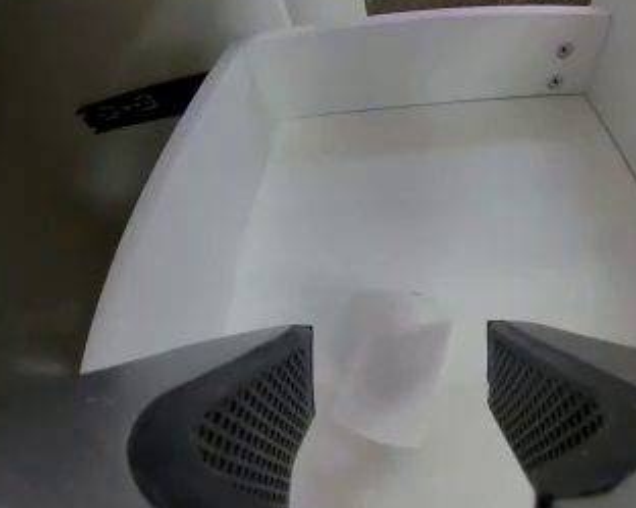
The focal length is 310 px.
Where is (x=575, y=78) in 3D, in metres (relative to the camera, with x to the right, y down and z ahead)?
(0.213, -0.137, 0.166)

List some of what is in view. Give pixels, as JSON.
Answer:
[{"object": "open white drawer", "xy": [431, 78]}]

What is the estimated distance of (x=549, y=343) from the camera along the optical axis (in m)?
0.065

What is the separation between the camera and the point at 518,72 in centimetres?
17.5

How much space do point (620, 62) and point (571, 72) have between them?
43 mm

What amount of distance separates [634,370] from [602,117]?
9.80 inches

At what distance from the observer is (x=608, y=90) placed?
0.146 meters

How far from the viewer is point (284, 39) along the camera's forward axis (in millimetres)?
185

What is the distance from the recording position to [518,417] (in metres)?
0.074

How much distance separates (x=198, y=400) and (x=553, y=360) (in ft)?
0.250

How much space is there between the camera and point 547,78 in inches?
6.80

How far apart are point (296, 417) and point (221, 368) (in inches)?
1.52

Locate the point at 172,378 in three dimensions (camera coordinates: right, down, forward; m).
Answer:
(-0.033, 0.029, 0.071)

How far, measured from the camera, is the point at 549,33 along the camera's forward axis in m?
0.140

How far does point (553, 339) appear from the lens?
66 millimetres
